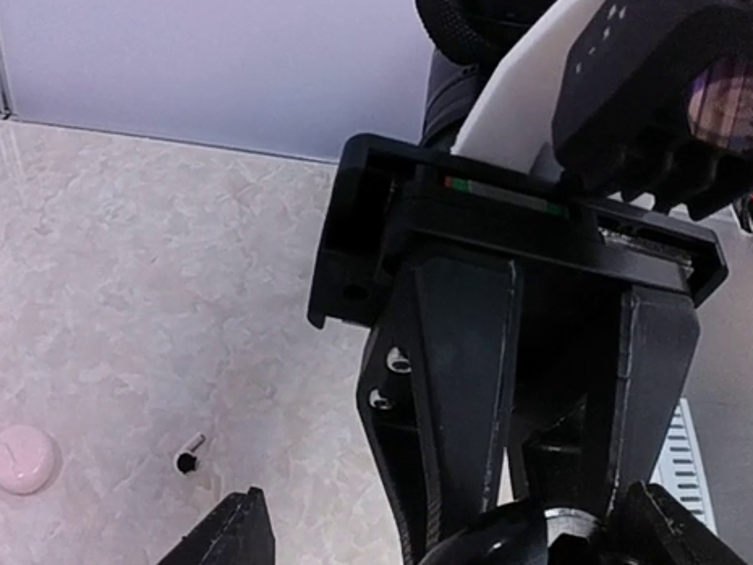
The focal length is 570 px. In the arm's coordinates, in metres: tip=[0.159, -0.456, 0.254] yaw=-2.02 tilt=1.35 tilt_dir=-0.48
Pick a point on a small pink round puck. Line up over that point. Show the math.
Small pink round puck: at (21, 455)
Spot straight below the gripper: (442, 520)
Offset right in the image ≈ -0.239 m
Offset up in the image ≈ 0.093 m
Image right, in the arm's axes = (cos(yaw), sin(yaw)) = (cos(-2.02), sin(-2.02)) = (-0.434, -0.901)
Image up, in the arm's axes = (-sin(yaw), cos(yaw)) = (0.901, -0.434)
Move = offset right × image right + offset up × image up = -0.239 × (-0.434, -0.901) + 0.093 × (0.901, -0.434) = (0.188, 0.175) m
New position = tip + move = (0.159, -0.456) + (0.188, 0.175) = (0.347, -0.281) m
Length of the move = √(0.188² + 0.175²) = 0.257 m
Lined up before the move (within 0.02 m)? 0.257 ≥ 0.02, so no
